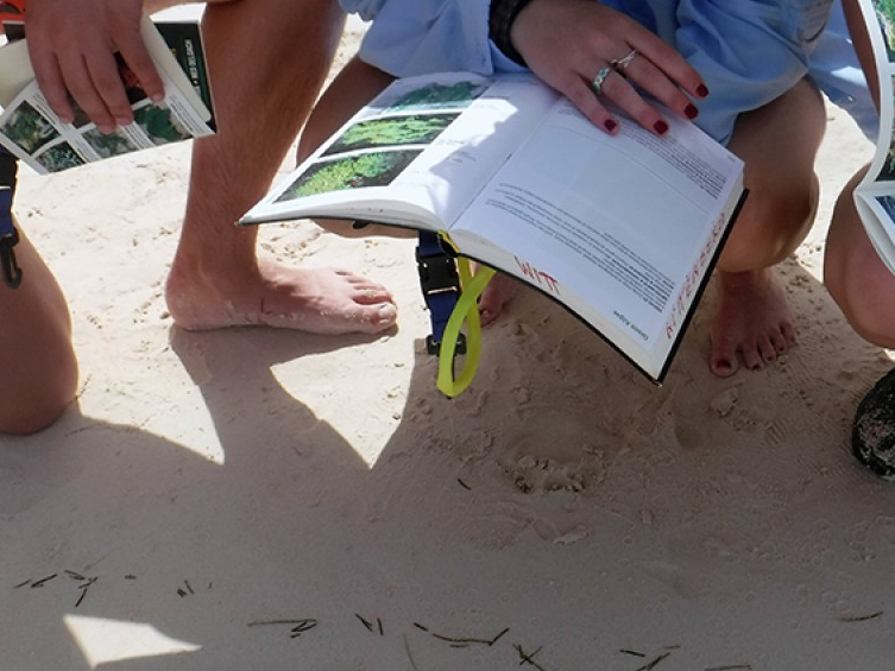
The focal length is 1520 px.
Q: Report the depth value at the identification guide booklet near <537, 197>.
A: roughly 0.996 m
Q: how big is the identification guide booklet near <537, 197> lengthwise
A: roughly 0.273 m
